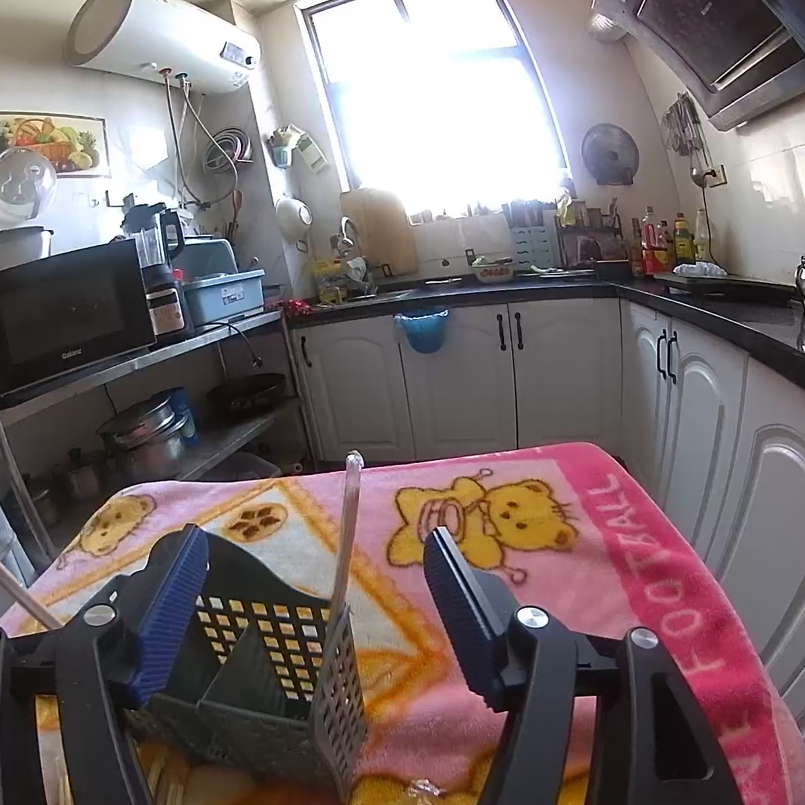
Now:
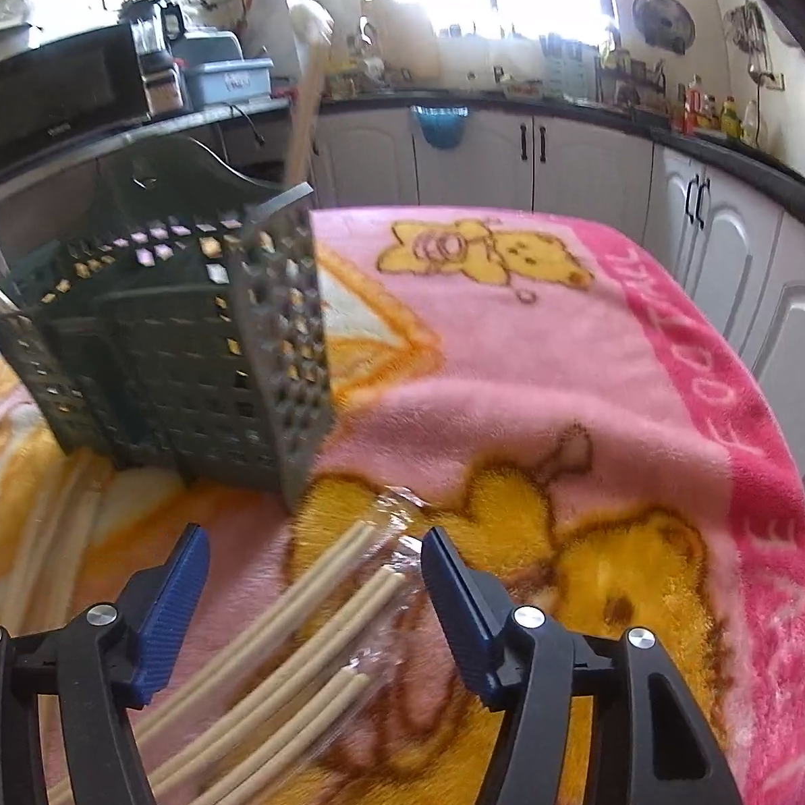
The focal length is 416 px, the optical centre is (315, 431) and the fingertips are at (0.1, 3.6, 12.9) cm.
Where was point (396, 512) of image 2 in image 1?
[420, 798]
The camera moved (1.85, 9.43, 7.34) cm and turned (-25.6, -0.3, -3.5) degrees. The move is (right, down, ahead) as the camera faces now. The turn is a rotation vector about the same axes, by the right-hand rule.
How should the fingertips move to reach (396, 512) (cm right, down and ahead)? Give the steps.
In image 1: (420, 798)
Lens distortion: too large to triangulate
Estimated depth ≈ 17.4 cm
Right of the camera ≈ 3.5 cm
Down from the camera ≈ 3.5 cm
From the fingertips = (right, down, depth) − fingertips = (3.5, 3.5, 17.4) − (0.1, 3.6, 12.9) = (3.4, -0.1, 4.5) cm
Between the fingers? no
